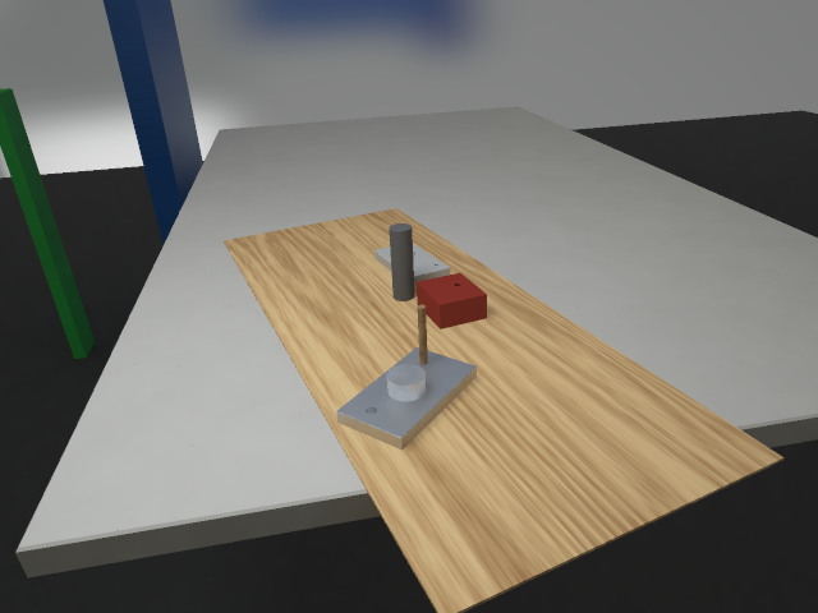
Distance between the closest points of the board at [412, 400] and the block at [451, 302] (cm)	5.6cm
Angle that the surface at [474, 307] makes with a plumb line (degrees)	0°
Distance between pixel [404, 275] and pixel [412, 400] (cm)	20.2cm
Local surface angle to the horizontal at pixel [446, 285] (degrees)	0°
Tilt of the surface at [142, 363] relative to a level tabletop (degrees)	0°
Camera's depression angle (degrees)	27°
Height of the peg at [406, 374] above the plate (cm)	1.5cm
